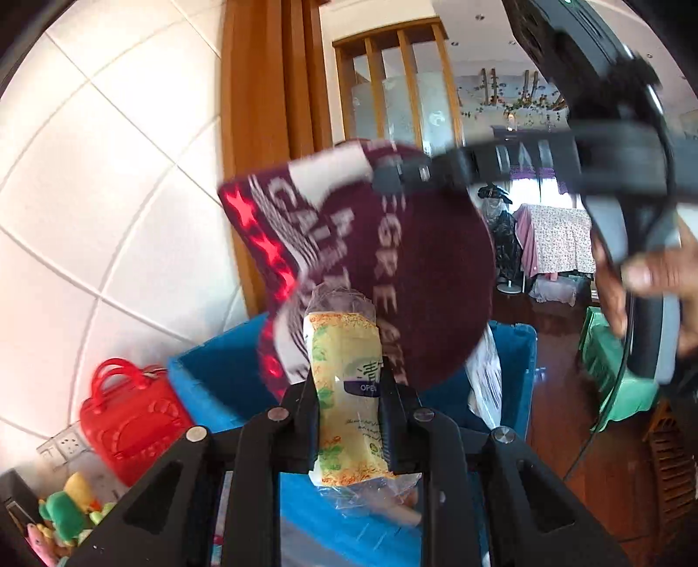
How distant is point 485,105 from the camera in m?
2.463

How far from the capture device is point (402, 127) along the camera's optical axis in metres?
1.258

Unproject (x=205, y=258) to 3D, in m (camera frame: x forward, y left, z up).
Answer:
(0.722, 0.431, 0.111)

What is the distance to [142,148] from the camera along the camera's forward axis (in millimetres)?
475

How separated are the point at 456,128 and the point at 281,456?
1493mm

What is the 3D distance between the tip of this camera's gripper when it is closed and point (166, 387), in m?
0.549

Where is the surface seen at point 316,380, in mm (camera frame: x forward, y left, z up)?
(96, 12, -32)

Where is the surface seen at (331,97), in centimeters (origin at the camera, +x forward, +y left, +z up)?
(119.1, 9.2, 110.4)

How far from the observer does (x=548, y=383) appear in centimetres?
168.3

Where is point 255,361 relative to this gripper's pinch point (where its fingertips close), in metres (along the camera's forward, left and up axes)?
(0.460, 0.217, -0.122)

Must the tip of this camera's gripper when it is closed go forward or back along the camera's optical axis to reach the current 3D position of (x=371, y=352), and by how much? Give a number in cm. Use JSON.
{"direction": "back", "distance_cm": 2.7}

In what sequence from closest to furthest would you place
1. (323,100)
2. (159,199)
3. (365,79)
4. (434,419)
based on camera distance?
1. (434,419)
2. (159,199)
3. (323,100)
4. (365,79)

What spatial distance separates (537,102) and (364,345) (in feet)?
12.401

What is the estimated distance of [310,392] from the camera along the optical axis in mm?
93

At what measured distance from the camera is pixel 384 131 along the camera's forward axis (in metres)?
1.291

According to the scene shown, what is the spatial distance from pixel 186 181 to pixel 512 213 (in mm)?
3831

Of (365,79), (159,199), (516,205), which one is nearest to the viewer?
(159,199)

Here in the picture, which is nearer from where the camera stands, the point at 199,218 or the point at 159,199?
the point at 159,199

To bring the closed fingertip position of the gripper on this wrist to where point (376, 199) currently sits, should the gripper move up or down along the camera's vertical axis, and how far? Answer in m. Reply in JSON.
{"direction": "up", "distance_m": 0.086}

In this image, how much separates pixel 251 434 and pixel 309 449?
1.8cm

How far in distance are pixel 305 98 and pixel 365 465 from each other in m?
1.067

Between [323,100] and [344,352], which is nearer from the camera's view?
[344,352]

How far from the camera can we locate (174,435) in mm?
462

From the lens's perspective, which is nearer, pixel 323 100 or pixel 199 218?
pixel 199 218

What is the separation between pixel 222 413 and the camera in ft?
0.940

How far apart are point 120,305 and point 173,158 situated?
0.428 m

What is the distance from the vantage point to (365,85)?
1229mm
